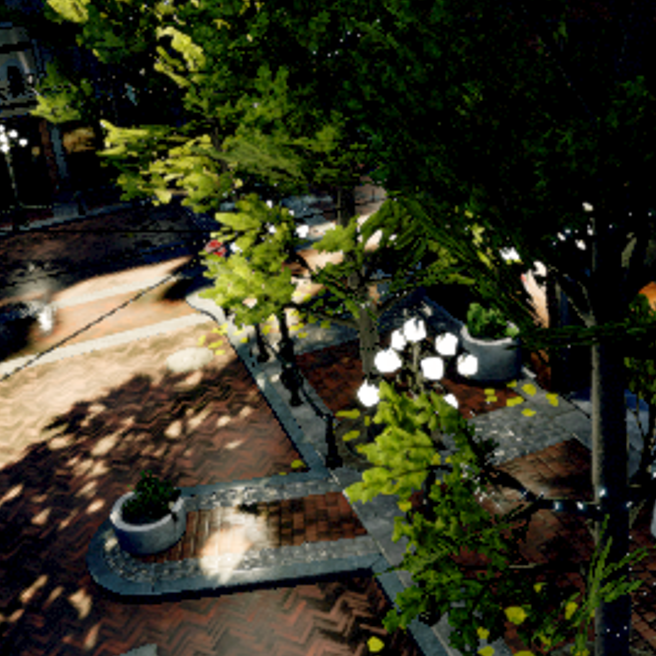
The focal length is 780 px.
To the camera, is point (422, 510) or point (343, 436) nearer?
point (422, 510)

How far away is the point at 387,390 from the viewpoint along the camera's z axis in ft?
22.6

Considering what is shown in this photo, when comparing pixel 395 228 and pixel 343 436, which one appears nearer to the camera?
pixel 395 228

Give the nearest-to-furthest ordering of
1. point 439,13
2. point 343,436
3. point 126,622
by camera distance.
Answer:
point 439,13 < point 126,622 < point 343,436

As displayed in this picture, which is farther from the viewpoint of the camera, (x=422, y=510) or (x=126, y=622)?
(x=422, y=510)

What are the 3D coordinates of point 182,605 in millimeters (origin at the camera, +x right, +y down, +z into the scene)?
(-1963, 3528, 10953)

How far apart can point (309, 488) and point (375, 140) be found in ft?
27.7

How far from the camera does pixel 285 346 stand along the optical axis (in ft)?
49.3

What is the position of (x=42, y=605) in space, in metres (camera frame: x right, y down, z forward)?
(-3.91, 3.65, 11.20)

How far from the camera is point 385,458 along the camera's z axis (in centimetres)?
643

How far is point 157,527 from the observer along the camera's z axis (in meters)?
11.3

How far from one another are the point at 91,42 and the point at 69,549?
8.99 m

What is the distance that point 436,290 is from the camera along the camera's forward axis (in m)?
17.7

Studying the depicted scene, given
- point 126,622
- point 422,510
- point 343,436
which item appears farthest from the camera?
point 343,436

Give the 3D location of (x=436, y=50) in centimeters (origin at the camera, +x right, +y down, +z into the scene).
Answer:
(66, -172, 462)

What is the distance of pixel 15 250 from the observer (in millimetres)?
25540

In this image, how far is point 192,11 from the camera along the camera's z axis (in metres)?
8.28

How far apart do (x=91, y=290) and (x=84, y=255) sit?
3195 mm

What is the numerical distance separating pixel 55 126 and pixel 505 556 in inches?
1118

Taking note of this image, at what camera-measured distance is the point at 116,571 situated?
1143cm

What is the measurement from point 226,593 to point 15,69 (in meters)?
25.5

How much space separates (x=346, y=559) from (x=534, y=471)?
3.26 m

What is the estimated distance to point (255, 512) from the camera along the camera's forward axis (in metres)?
12.3
